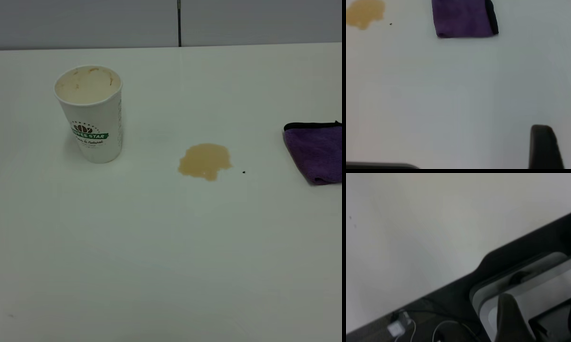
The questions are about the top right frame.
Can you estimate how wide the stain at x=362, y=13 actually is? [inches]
3.1 inches
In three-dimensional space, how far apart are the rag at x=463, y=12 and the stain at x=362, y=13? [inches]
7.3 inches
